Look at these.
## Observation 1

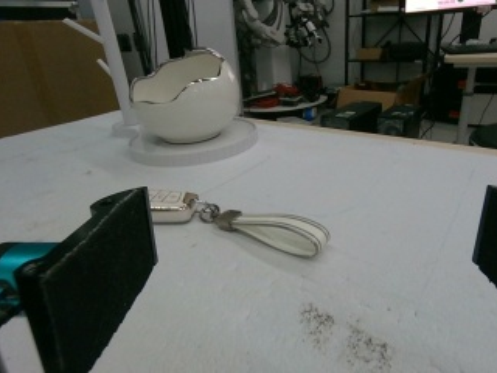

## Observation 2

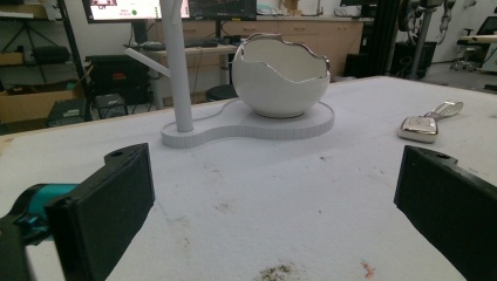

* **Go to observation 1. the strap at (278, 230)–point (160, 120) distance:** 9 inches
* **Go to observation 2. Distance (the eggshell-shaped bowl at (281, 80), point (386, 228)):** 8 inches
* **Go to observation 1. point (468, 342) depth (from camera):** 6 inches
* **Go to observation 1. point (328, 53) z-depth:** 130 inches
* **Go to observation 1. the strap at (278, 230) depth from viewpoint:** 10 inches
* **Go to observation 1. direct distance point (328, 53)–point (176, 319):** 138 inches
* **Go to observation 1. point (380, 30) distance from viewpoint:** 114 inches
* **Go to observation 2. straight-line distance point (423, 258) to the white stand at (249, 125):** 9 inches
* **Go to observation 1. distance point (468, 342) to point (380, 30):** 129 inches
